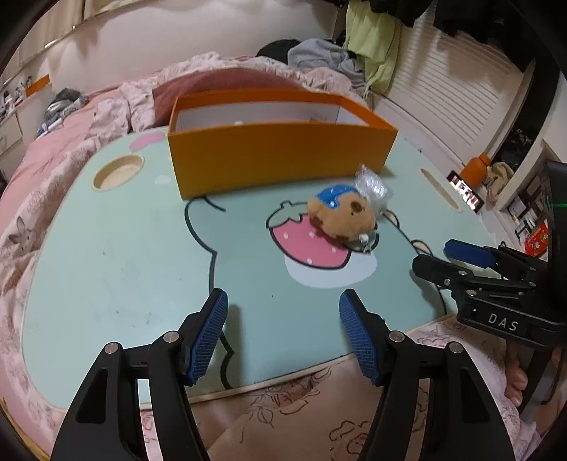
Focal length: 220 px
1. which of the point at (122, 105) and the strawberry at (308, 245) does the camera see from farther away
point at (122, 105)
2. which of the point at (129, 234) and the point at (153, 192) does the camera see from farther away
point at (153, 192)
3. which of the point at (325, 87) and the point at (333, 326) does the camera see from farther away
point at (325, 87)
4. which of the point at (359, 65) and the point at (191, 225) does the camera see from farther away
point at (359, 65)
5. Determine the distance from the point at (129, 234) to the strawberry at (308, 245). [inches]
6
